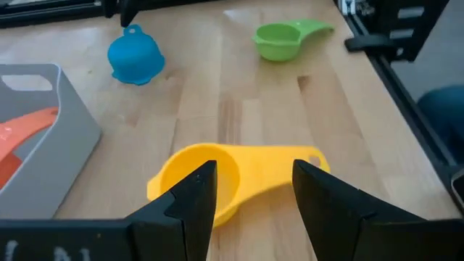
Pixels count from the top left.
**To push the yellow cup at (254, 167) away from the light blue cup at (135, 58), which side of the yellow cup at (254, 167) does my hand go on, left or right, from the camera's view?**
left

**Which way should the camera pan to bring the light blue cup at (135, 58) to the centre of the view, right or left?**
left

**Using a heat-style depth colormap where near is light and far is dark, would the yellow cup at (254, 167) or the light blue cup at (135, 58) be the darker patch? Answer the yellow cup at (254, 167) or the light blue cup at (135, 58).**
the light blue cup

